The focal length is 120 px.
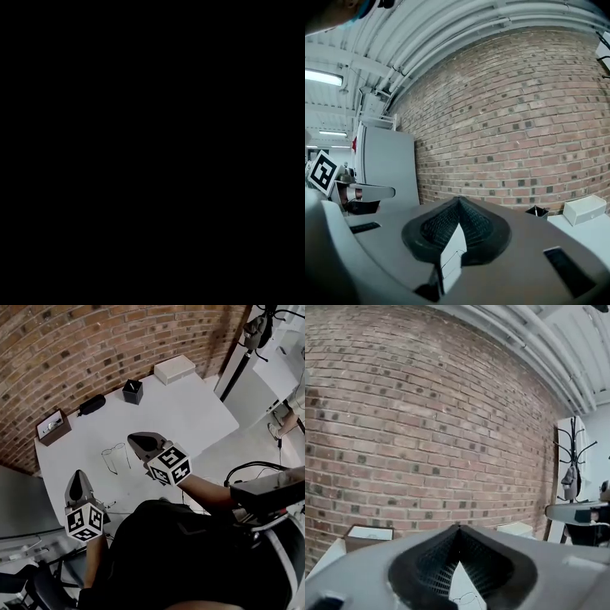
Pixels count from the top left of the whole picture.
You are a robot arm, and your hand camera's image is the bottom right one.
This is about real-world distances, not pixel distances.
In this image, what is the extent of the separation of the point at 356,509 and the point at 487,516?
2.487ft

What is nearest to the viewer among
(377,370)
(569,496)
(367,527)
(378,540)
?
(378,540)

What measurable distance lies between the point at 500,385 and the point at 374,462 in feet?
3.386

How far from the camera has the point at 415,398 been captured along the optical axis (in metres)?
0.610

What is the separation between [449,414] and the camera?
68.7cm

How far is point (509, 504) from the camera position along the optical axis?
853 mm

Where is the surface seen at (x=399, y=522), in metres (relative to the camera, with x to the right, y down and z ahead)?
(-0.289, 0.315, 0.526)

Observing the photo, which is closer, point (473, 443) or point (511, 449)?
point (473, 443)

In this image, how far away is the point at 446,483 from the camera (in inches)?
25.61

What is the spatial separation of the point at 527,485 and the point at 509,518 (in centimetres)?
32.7

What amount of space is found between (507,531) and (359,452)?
93.5 centimetres

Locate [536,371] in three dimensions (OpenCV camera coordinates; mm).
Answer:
(1039, -1160, 1294)

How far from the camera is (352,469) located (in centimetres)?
46.1

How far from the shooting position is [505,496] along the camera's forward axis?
2.745 feet

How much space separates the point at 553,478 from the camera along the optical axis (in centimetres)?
121.0

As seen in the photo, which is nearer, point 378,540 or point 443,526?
point 378,540

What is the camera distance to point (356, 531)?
0.379 meters
